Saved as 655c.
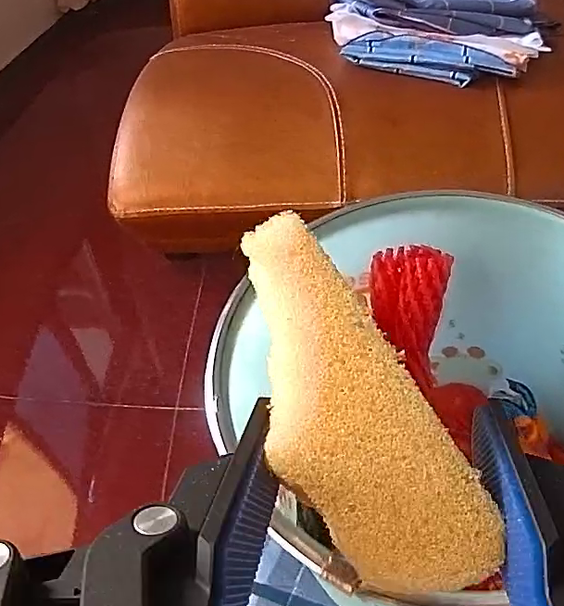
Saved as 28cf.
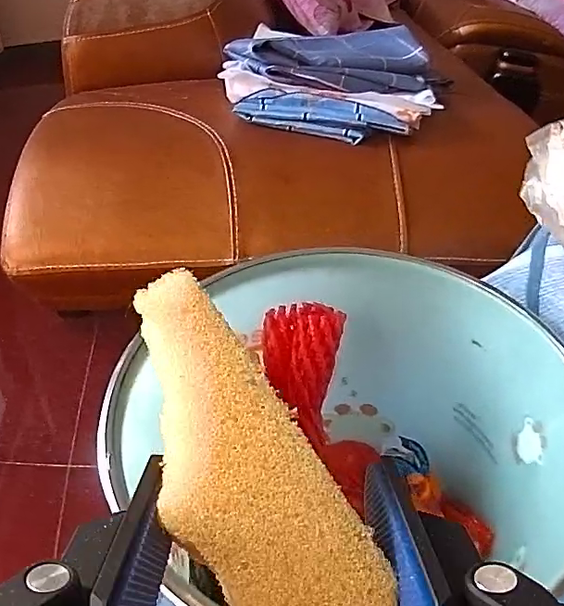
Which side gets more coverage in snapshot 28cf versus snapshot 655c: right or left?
right
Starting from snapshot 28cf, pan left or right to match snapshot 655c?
left
